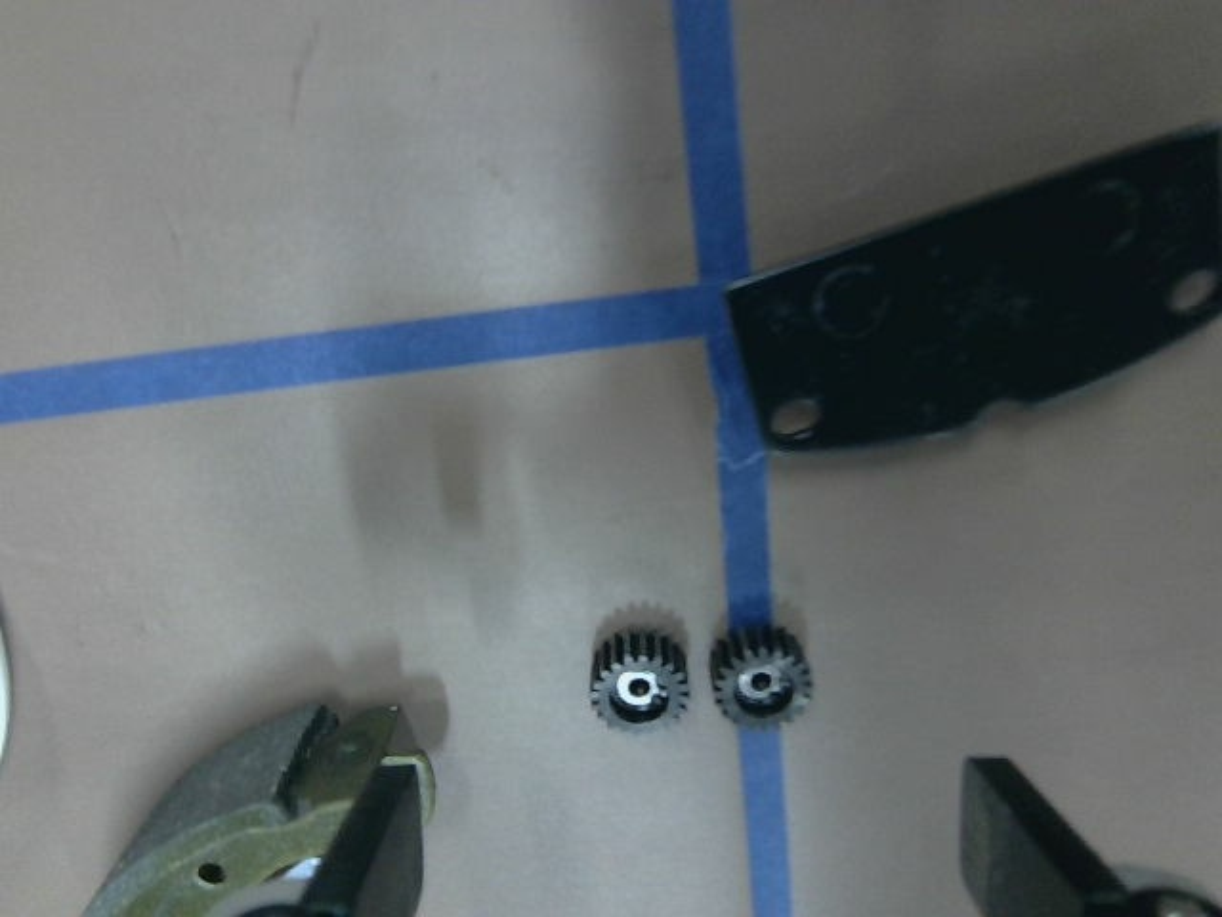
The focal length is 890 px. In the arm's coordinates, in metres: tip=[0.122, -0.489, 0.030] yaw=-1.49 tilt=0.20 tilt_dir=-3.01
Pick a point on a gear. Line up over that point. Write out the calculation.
Gear: pixel (760, 673)
Going straight down, the gripper lands at: (672, 679)
Error right in the picture ≈ 0.019 m
Error up in the picture ≈ -0.001 m
Picture right, in the arm's axes = (cos(yaw), sin(yaw)) = (cos(-1.49), sin(-1.49)) = (0.081, -0.997)
Picture up, in the arm's axes = (-sin(yaw), cos(yaw)) = (0.997, 0.081)
Move = error right × picture right + error up × picture up = 0.019 × (0.081, -0.997) + (-0.001) × (0.997, 0.081) = (0.001, -0.019) m
Goal = tip + move = (0.122, -0.489) + (0.001, -0.019) = (0.123, -0.508) m
Distance to move = √(0.001² + (-0.019)²) = 0.019 m
Lined up to begin with (within 0.02 m)? 0.019 < 0.02, so yes
